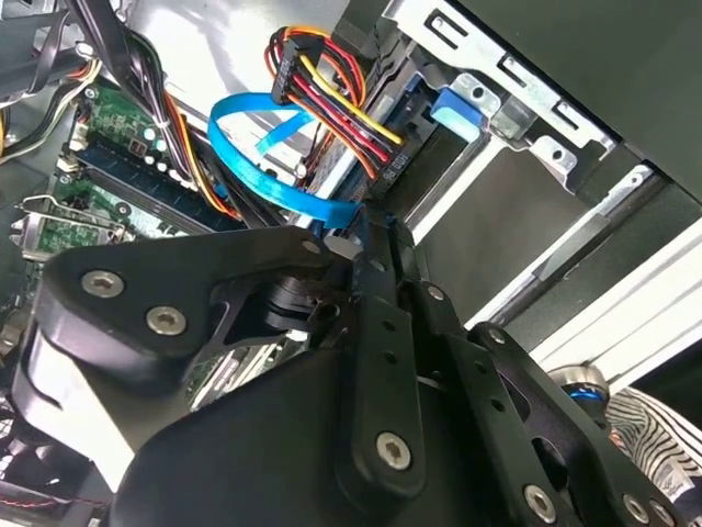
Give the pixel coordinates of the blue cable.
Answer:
[257,178]

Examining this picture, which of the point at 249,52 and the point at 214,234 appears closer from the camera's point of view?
the point at 214,234

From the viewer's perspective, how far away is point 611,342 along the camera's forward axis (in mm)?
404

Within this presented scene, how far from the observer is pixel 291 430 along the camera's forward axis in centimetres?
6.7

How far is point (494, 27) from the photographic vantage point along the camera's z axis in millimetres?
114

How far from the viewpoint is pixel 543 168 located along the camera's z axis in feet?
0.71

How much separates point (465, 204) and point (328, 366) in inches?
8.98

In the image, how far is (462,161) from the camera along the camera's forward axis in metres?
0.16

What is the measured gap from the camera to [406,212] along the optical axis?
0.554 ft

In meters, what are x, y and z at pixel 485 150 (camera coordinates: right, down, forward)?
(0.048, -0.039, 0.152)

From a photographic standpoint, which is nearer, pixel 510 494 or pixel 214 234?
pixel 510 494

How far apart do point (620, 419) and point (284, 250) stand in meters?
0.73

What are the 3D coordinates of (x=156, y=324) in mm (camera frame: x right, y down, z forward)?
(-31, 10, 70)

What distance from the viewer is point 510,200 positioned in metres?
0.23

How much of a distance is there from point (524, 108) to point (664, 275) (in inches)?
12.03

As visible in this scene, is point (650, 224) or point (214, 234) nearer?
point (214, 234)

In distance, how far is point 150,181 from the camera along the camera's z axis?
0.29m

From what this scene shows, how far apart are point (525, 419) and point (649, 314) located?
0.36 metres
